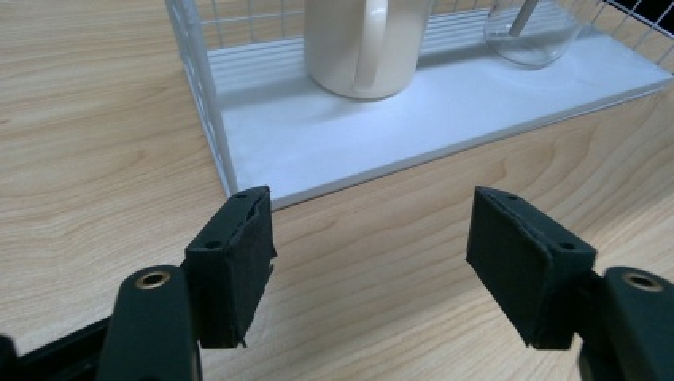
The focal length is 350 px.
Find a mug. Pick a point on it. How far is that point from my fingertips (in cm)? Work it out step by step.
Where the fingertips would meet: pixel (368, 210), depth ~ 11.2 cm
Mug: pixel (371, 61), depth ~ 18.3 cm
Ahead = object depth - fingertip depth = 18.3 - 11.2 = 7.1 cm
Right of the fingertips ~ 0.8 cm
Down from the fingertips ~ -7.5 cm
Distance = sqrt(ahead**2 + right**2 + down**2) = sqrt(7.1**2 + 0.8**2 + (-7.5)**2) = 10.4 cm
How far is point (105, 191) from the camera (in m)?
0.20
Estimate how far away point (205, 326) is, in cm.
7.2
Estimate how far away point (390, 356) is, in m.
0.16
